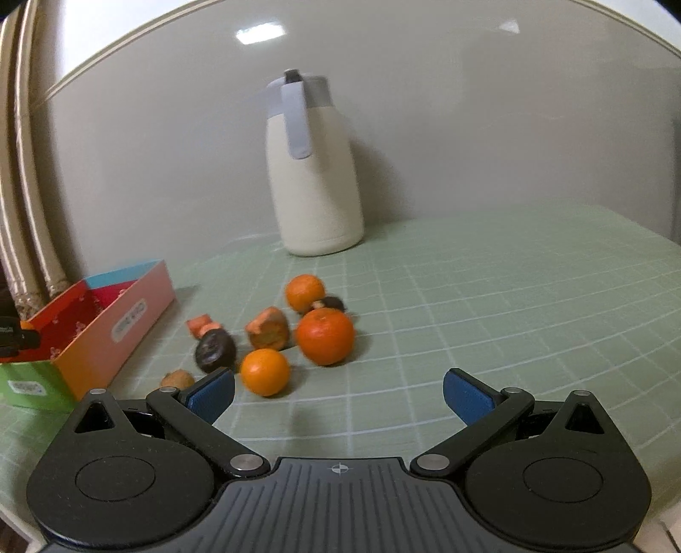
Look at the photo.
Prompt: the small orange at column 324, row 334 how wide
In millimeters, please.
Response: Approximately 41 millimeters

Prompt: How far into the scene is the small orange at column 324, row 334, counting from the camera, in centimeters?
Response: Approximately 21.4 centimeters

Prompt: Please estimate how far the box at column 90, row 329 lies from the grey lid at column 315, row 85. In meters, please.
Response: Approximately 0.397 meters

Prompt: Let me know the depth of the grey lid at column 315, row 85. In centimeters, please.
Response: Approximately 36.7 centimeters

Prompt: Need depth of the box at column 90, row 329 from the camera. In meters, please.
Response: Approximately 0.219 meters

